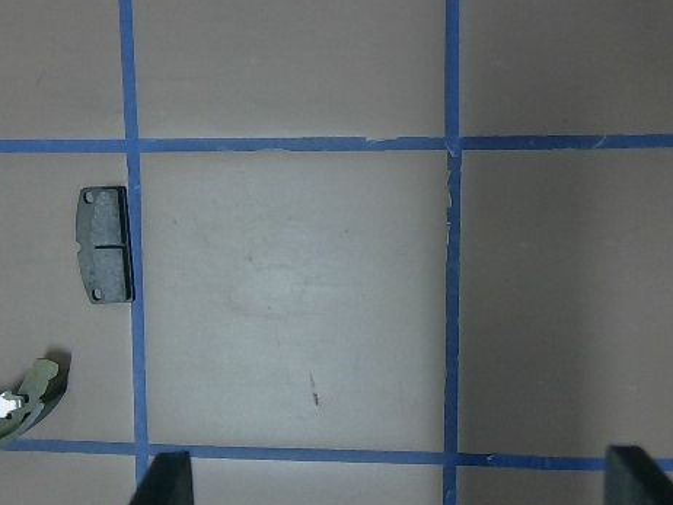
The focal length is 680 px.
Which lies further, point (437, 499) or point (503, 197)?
point (437, 499)

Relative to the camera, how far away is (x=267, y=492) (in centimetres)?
53.7

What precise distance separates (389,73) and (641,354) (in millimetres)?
275

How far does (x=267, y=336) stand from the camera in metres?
0.519

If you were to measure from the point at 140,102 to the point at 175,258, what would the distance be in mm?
120

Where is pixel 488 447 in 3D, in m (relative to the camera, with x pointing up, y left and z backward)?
(-0.147, -0.115, -0.516)

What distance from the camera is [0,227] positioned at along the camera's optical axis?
525 mm

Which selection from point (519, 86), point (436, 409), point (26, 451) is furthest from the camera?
point (26, 451)

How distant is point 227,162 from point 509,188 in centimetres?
20.8

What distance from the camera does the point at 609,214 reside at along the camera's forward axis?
48.4 centimetres

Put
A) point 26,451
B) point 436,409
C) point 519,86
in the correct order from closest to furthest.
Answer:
point 519,86, point 436,409, point 26,451

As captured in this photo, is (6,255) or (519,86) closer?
(519,86)

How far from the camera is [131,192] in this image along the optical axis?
0.511 m

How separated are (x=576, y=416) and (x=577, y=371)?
0.034 metres

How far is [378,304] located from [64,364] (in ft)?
0.822

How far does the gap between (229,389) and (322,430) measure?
0.257 feet

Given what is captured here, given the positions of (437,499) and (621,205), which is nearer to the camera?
(621,205)

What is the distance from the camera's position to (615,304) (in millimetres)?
493

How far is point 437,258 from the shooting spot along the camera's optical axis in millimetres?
499

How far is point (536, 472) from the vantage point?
51.5 cm

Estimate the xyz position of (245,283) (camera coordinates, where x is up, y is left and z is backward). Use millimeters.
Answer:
(-23, 69, -514)

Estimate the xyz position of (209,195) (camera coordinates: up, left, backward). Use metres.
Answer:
(0.043, 0.096, -0.507)

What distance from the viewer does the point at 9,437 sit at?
519mm
